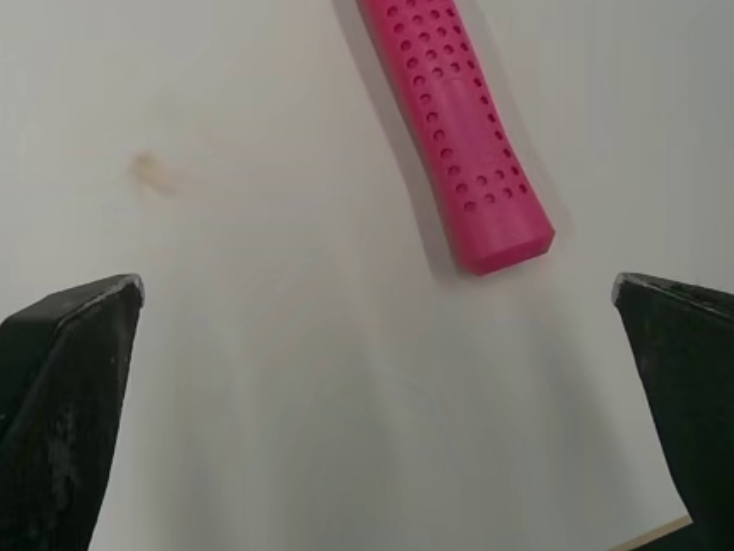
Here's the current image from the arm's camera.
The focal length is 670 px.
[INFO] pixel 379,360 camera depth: 16.6 cm
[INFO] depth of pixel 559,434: 16.6 cm
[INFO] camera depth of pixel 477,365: 16.7 cm
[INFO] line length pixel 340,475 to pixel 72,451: 9.8 cm
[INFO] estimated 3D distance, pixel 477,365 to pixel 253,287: 5.8 cm
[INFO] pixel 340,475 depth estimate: 16.1 cm
